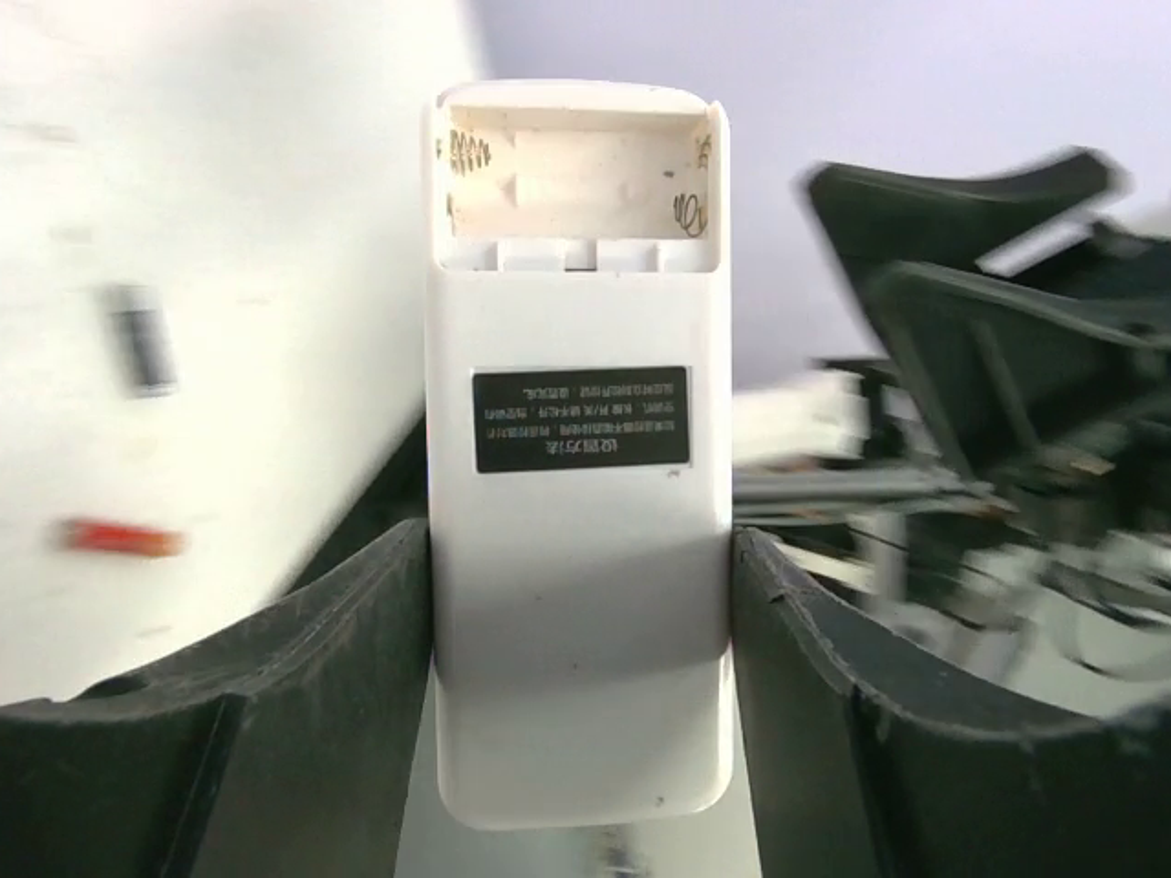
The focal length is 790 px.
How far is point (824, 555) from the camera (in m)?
0.633
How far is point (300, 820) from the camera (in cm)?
8.1
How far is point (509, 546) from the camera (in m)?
0.129
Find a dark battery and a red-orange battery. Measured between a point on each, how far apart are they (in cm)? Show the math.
Dark battery: at (134, 310), depth ≈ 28.8 cm
Red-orange battery: at (90, 535), depth ≈ 27.0 cm
Gap in the image plane ≈ 8.1 cm
Depth gap = 28.8 - 27.0 = 1.8 cm
Straight-line distance = √(gap in the image plane² + depth gap²) = √(8.1² + 1.8²) = 8.3 cm
